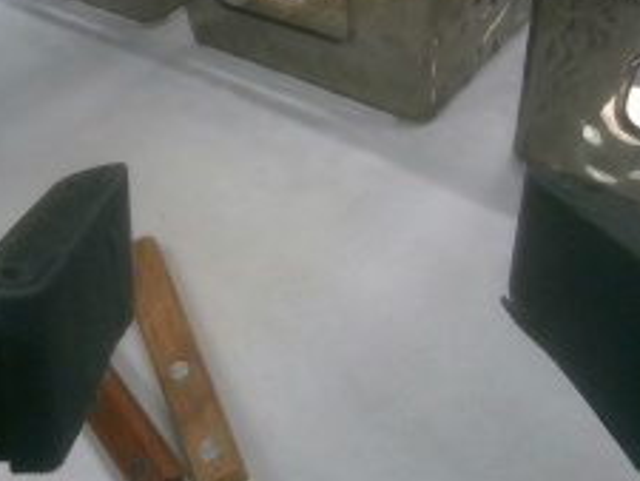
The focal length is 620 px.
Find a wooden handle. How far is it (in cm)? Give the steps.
Pixel: (206, 436)
Opposite edges: (161, 375), (204, 359)
Span in pixels = √((204 - 161)² + (375 - 359)²) = 46 px
True span ≈ 1.3 cm
Depth = focal length · true span / span in pixels = 620 · 1.3 / 46 = 17.5 cm
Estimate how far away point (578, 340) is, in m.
0.083
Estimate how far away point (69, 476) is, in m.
0.177
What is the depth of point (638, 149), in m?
0.198
